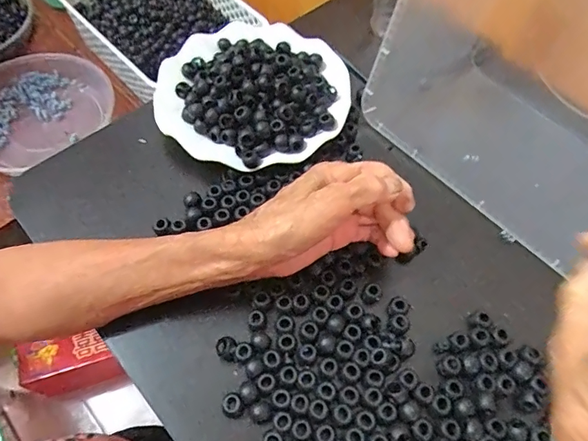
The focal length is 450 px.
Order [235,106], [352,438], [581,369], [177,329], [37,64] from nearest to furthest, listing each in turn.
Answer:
1. [581,369]
2. [352,438]
3. [177,329]
4. [235,106]
5. [37,64]

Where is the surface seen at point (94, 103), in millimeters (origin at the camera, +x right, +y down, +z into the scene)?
(-325, -190, 732)

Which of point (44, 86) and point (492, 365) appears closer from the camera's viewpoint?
point (492, 365)

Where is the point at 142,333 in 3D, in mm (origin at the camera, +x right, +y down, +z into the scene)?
(-115, 85, 341)

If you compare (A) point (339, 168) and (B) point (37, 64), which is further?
(B) point (37, 64)

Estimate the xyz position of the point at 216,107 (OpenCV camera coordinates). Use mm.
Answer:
(-70, -102, 405)

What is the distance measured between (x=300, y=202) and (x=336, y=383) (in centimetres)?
13.0

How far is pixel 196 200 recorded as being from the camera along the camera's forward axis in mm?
382

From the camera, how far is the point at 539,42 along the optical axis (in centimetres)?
48.2

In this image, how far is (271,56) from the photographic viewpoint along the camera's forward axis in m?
0.431

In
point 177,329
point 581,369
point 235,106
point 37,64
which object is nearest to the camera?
point 581,369

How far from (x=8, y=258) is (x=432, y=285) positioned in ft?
1.221

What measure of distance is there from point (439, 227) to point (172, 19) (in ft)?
1.629

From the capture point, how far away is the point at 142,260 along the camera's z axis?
0.310 metres

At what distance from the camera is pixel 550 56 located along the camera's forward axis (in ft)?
1.603

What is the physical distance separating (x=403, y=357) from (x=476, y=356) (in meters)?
0.052

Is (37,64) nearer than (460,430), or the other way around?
(460,430)

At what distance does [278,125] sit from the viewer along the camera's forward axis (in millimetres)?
399

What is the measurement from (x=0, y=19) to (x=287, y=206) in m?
0.879

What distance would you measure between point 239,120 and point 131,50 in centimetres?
39.1

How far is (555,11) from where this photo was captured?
453mm

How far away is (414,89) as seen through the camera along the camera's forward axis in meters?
0.460

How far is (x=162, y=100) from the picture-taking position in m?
0.412
